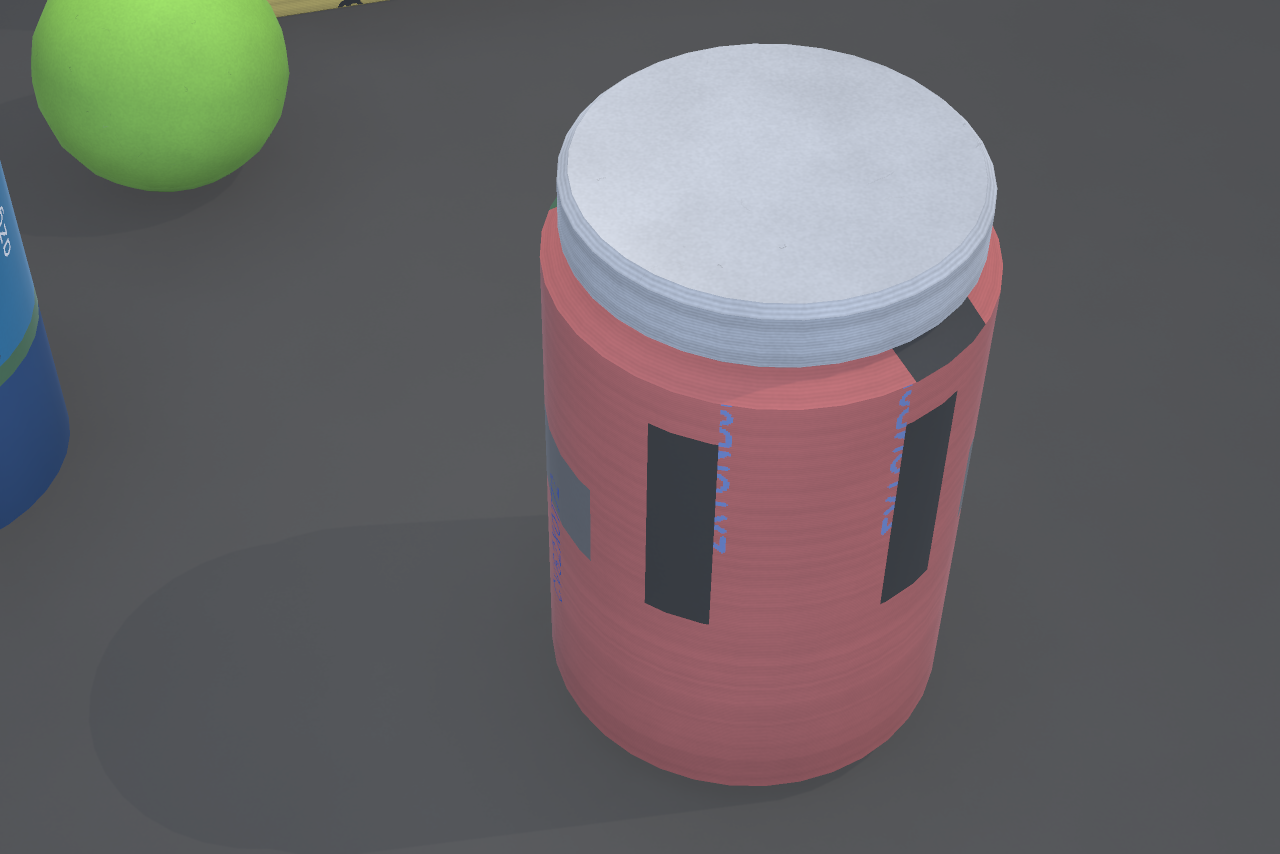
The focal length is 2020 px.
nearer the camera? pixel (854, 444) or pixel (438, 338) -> pixel (854, 444)
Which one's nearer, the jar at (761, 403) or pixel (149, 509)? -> the jar at (761, 403)
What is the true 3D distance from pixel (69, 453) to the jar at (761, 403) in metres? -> 0.228 meters
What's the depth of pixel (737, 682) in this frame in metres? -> 0.408 meters
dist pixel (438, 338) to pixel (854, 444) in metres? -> 0.203 meters
